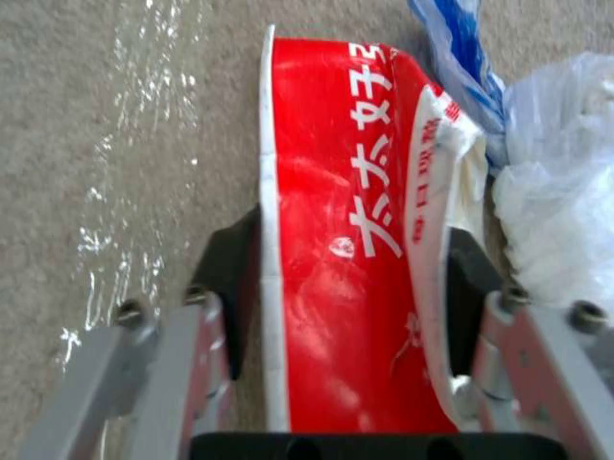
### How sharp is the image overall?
The image is somewhat soft and blurry.

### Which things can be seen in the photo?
Red-and-white packet, crumpled whitish plastic, blue-and-white plastic, clear shiny strip, gripper jaws, grey-brown surface

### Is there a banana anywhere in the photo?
No, there is no banana in view.

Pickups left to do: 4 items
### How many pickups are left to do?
4 items

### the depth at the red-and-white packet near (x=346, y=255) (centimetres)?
13.6 cm.

